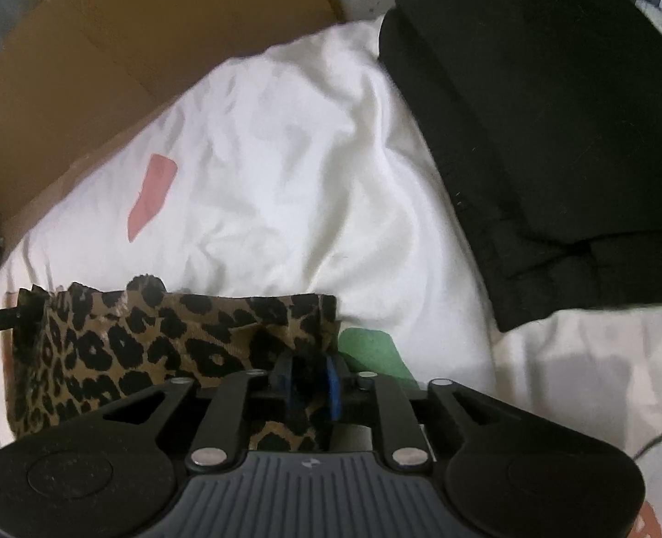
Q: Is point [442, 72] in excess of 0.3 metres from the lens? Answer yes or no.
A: no
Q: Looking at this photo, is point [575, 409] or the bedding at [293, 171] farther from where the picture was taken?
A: the bedding at [293, 171]
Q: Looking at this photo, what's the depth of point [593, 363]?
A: roughly 0.124 metres
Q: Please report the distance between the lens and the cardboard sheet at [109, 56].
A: roughly 0.239 metres
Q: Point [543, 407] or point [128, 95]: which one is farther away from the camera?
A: point [128, 95]
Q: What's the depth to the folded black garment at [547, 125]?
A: roughly 0.136 metres
